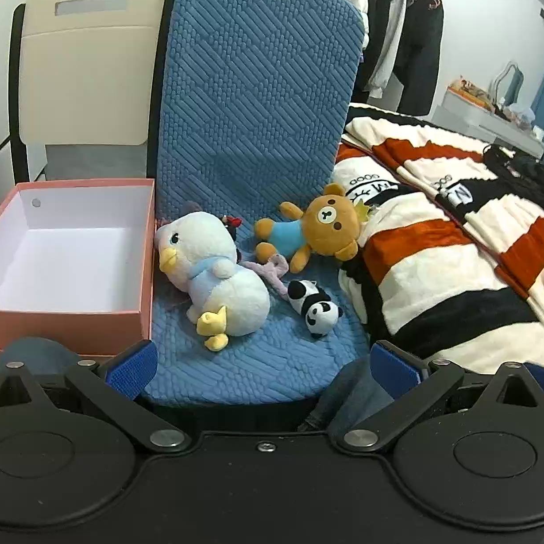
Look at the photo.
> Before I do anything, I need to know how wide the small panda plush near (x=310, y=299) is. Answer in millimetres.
56 mm.
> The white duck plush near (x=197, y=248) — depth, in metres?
0.494 m.
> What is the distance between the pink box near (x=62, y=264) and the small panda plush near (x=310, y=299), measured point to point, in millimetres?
469 mm.
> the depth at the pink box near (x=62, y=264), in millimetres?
551 mm.
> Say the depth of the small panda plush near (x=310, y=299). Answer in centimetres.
54.6 cm.
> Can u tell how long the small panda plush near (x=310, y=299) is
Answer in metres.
0.099 m.
